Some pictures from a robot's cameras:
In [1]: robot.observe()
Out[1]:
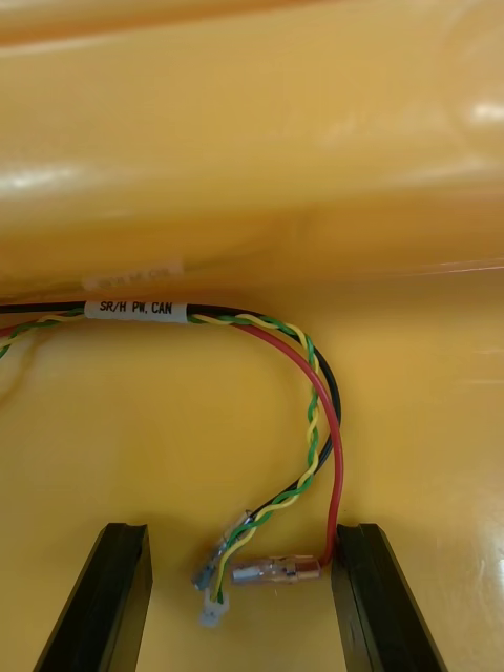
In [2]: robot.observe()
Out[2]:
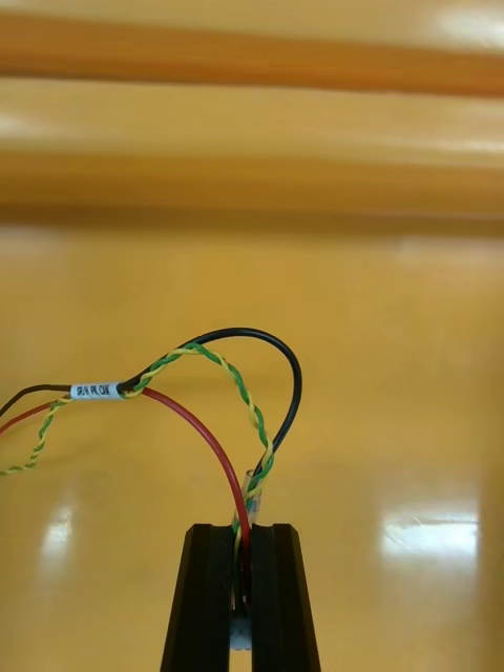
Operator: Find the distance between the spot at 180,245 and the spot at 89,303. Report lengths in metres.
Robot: 0.042 m
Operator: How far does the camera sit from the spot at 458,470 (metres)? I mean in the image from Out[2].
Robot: 0.183 m
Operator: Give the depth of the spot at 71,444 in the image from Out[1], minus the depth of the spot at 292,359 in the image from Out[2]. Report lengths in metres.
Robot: -0.066 m
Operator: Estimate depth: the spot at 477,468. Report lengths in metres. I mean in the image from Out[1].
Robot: 0.097 m
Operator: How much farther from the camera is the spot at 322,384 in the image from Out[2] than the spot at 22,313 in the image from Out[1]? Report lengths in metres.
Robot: 0.072 m
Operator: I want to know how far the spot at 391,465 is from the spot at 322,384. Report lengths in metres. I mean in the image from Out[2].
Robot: 0.049 m
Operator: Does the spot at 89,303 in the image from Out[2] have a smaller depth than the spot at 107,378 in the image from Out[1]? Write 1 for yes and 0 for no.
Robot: 0
